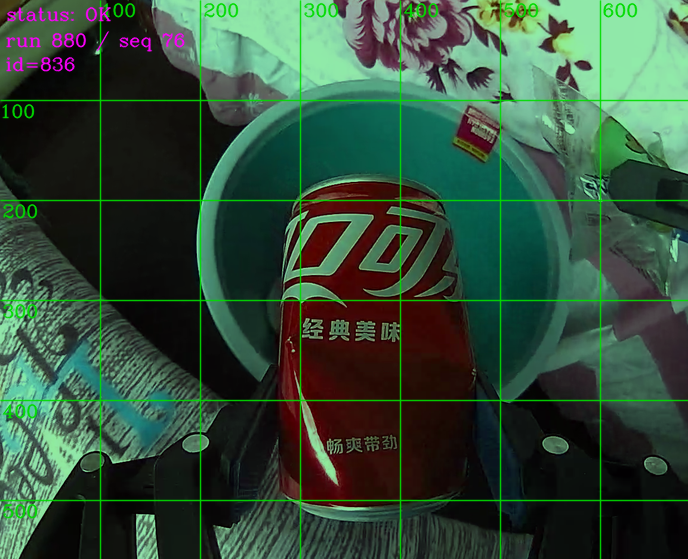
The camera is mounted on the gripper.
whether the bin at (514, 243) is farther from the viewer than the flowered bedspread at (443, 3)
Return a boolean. true
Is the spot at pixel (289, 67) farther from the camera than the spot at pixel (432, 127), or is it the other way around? spot at pixel (289, 67)
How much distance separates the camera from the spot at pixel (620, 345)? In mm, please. 290
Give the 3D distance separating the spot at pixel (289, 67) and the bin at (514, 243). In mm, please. 294
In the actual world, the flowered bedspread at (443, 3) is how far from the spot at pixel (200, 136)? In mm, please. 713
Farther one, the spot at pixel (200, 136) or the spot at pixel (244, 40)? spot at pixel (200, 136)
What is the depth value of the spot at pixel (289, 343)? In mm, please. 91
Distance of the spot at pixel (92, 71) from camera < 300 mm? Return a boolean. false
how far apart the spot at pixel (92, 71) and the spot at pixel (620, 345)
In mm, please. 1343
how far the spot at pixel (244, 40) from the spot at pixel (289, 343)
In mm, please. 406
